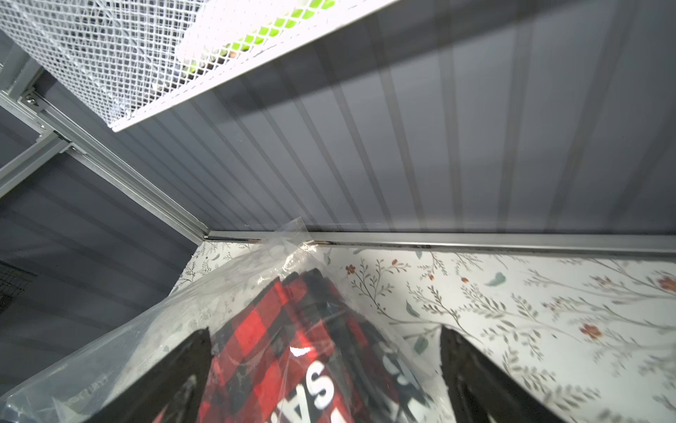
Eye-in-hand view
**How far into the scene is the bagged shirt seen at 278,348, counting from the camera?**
The bagged shirt seen at 278,348 sits 273 mm from the camera.

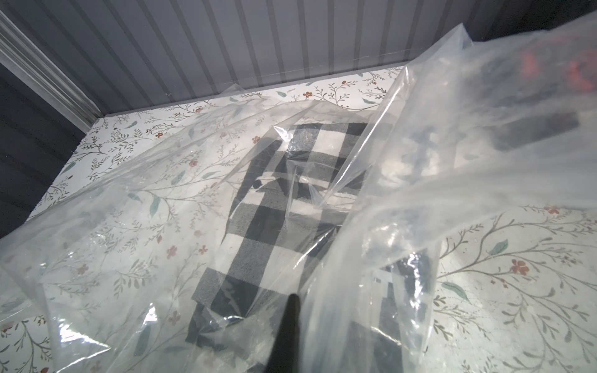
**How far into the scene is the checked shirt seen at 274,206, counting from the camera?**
The checked shirt seen at 274,206 sits 275 mm from the camera.

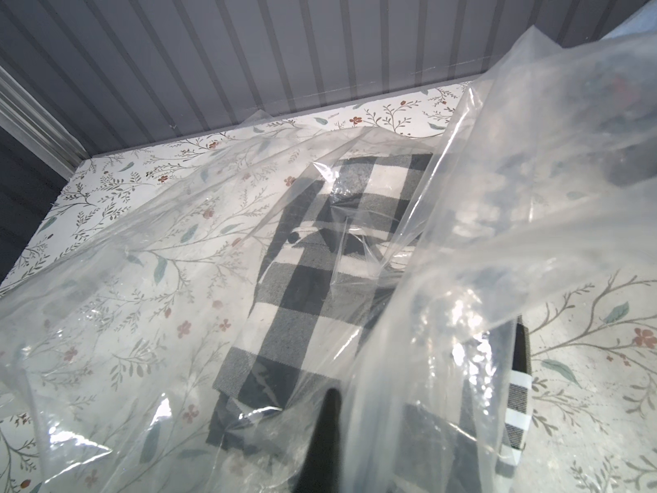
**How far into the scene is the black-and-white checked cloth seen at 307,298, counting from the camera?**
The black-and-white checked cloth seen at 307,298 sits 236 mm from the camera.

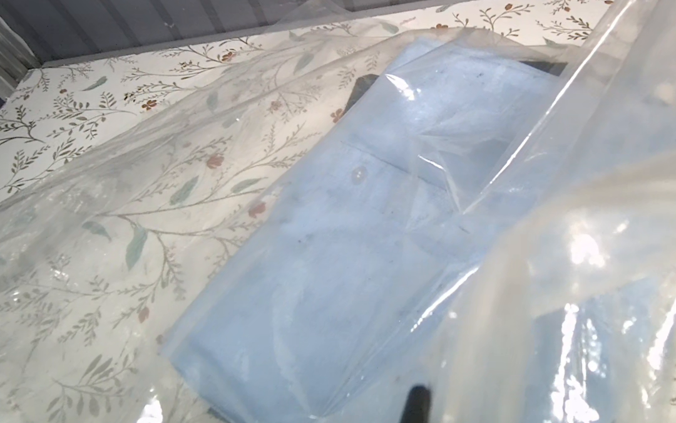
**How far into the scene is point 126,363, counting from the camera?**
Point 126,363 sits 329 mm from the camera.

